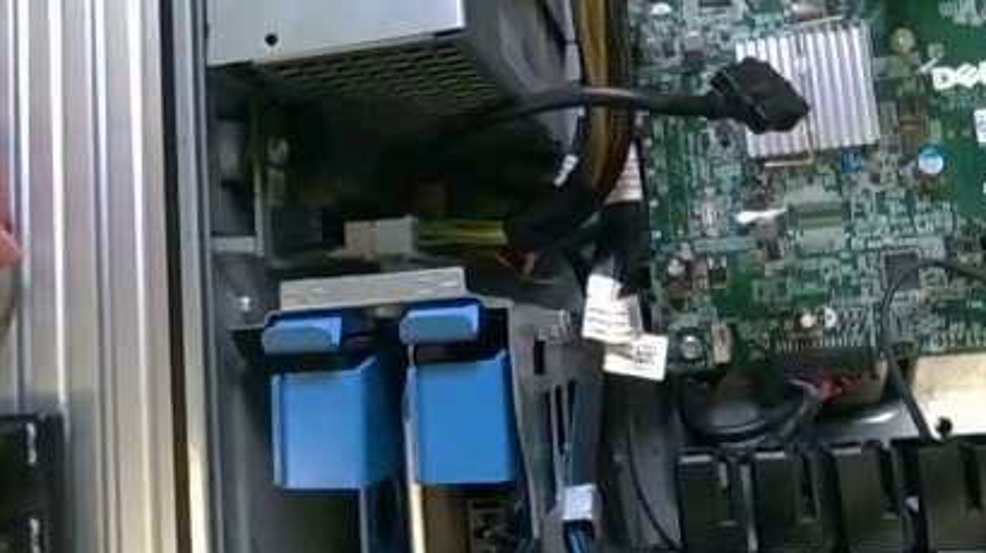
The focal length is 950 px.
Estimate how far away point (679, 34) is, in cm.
34.2
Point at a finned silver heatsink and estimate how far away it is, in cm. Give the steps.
Position in the image: (823, 56)
Endpoints: (802, 27), (815, 149)
Apparent size = sqrt((815 - 802)^2 + (149 - 27)^2) = 123 px
Actual size ≈ 4.3 cm
Depth = focal length * actual size / apparent size = 950 * 4.3 / 123 = 33.2 cm
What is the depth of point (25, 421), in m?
0.381
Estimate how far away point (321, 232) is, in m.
0.235
